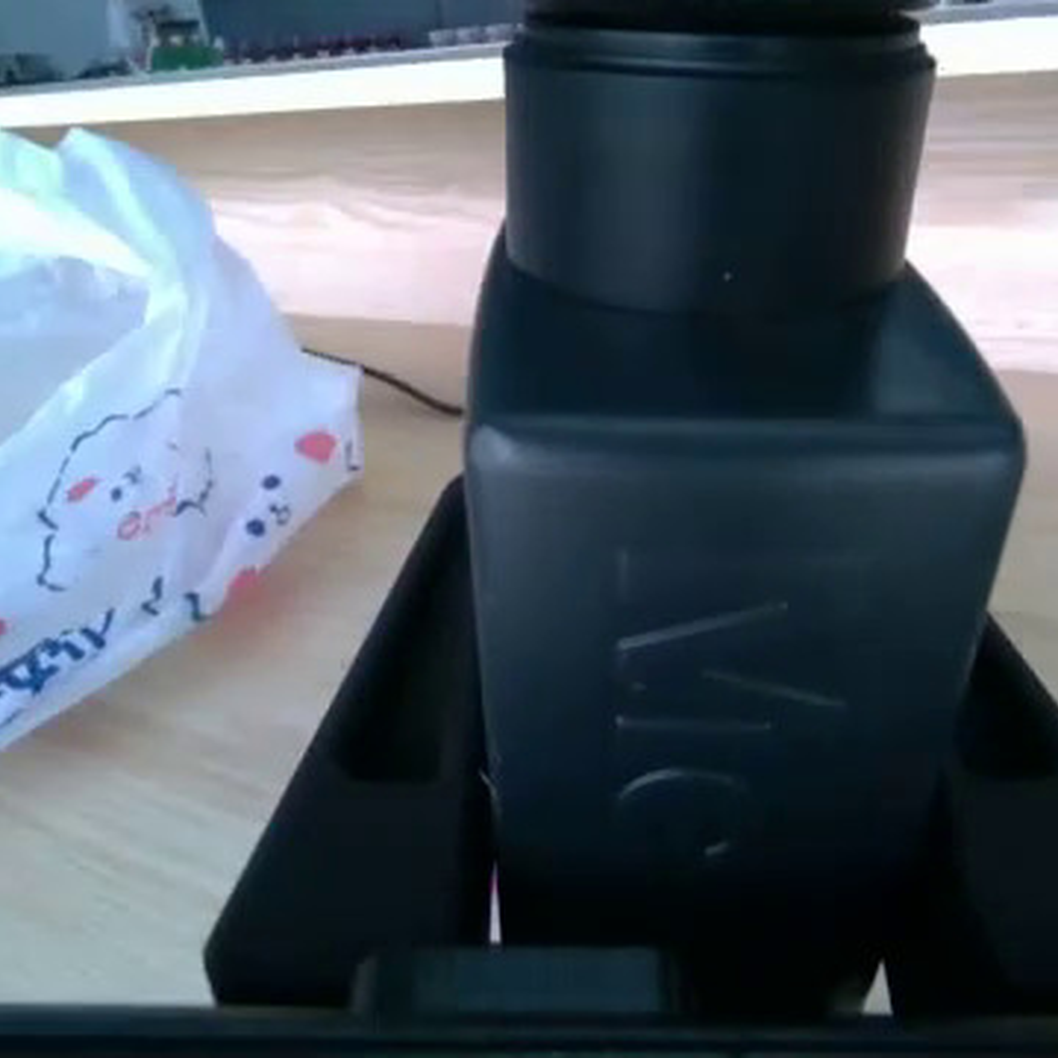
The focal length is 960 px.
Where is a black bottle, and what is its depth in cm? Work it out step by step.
Location: (747, 436)
Edge pixels: (468, 499), (1015, 499)
Apparent size = 1015 - 468 = 547 px
True size ~ 3.5 cm
Depth = focal length * true size / apparent size = 960 * 3.5 / 547 = 6.1 cm
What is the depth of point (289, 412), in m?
0.382
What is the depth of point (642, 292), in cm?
6.9
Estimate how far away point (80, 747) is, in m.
0.311
